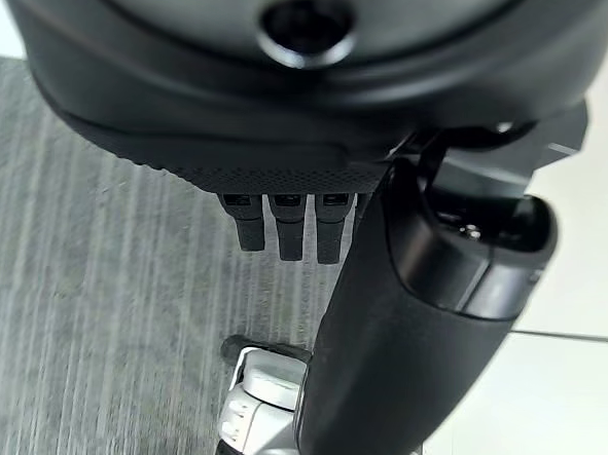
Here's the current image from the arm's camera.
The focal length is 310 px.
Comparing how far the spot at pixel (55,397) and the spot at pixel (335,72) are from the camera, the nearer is the spot at pixel (335,72).
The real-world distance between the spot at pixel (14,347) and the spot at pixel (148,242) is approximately 270 mm.
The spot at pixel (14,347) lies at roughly 522 mm from the camera.
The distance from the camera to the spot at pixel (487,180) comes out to 57 mm.
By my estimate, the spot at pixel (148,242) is 577 mm from the camera.
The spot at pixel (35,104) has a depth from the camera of 588 mm.
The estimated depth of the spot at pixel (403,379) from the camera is 70 mm.
